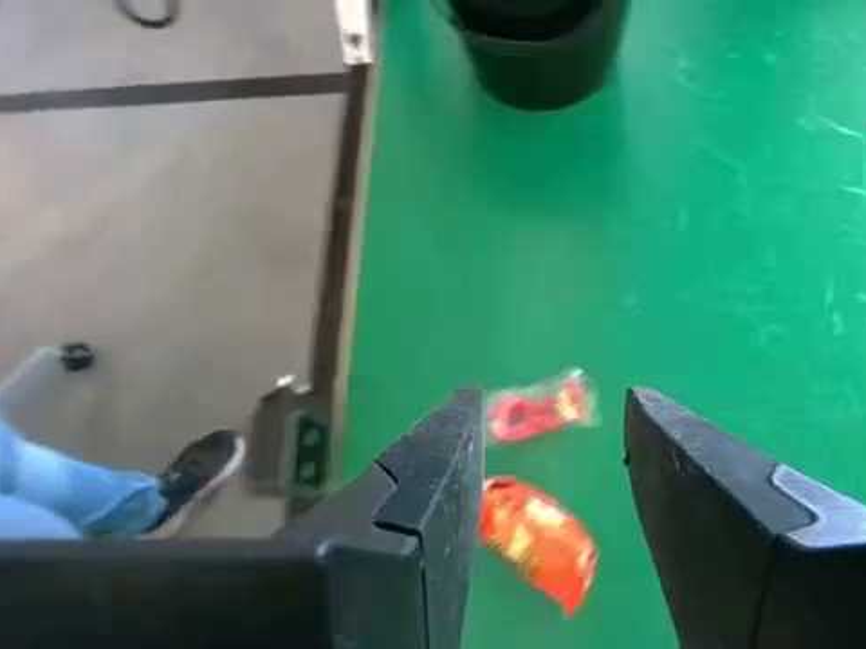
Q1. What distance is the orange-wrapped candy @ (529, 529) from the robot's fingertips?
A1. 224 millimetres

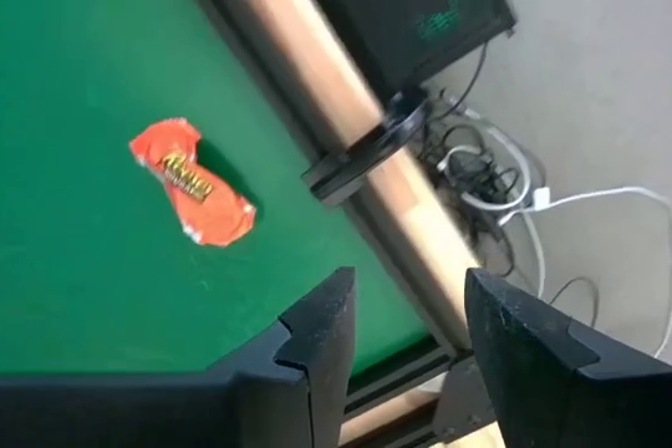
Q2. What distance is the orange candy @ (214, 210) from the robot's fingertips?
A2. 159 millimetres

